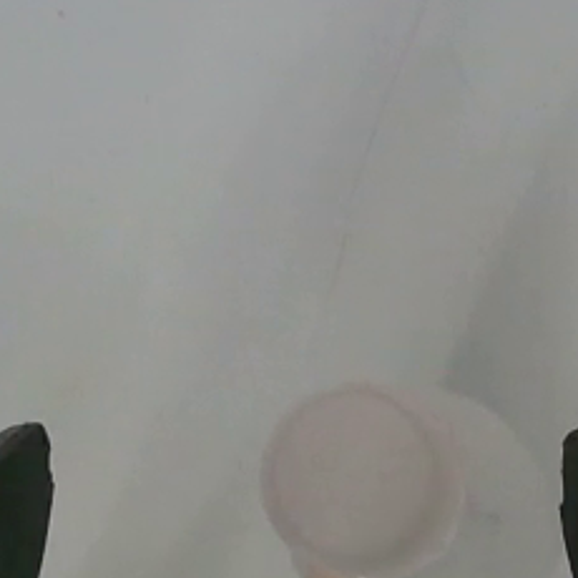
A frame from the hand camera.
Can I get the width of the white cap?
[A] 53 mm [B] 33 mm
B

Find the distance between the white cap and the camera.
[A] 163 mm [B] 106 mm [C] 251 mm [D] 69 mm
A

